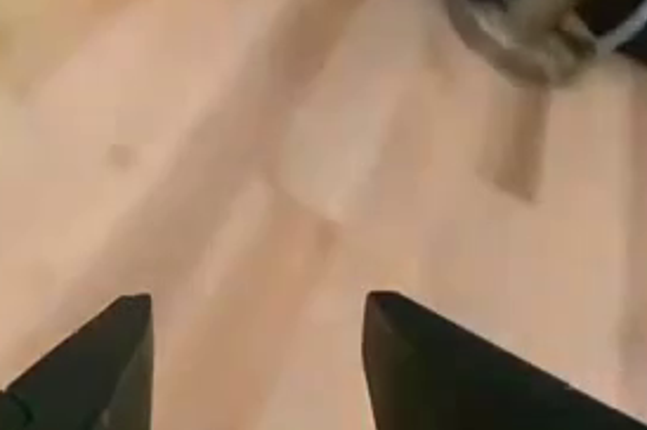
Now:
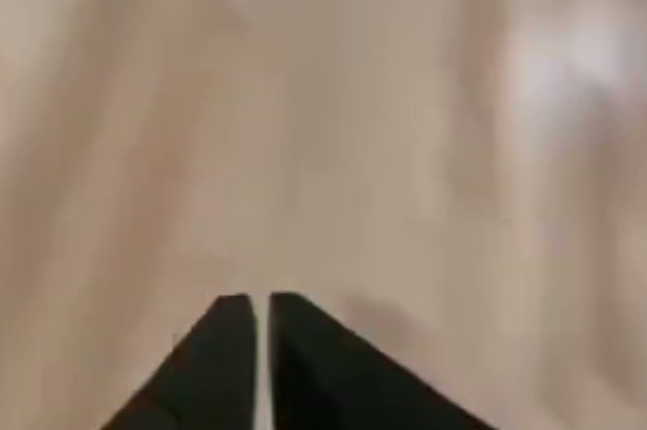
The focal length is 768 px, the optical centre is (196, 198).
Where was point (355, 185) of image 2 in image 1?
out of view
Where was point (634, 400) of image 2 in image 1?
out of view
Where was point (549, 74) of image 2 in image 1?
out of view
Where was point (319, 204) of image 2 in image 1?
out of view
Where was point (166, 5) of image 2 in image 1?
[253, 220]
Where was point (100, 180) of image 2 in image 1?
hidden
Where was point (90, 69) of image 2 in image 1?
[146, 280]
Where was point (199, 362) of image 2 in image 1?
on the gripper
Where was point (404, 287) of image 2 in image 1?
out of view
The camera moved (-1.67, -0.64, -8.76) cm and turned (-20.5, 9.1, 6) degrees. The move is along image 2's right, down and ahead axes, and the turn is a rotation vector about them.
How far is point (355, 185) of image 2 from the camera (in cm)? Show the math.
In image 1: out of view, so can't triangulate
Estimated depth ≈ 39.7 cm
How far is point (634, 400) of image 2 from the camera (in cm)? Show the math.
In image 1: out of view, so can't triangulate
Estimated depth ≈ 40.2 cm
